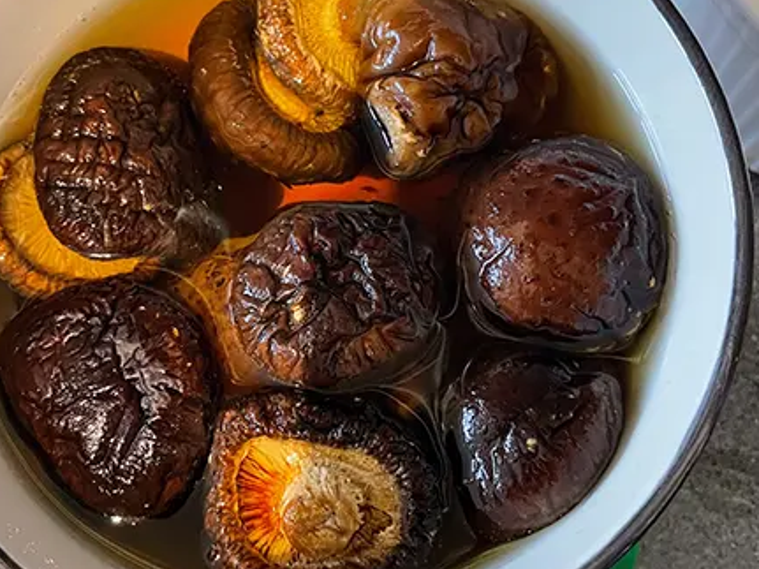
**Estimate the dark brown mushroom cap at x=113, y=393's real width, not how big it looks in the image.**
around 4.4 cm

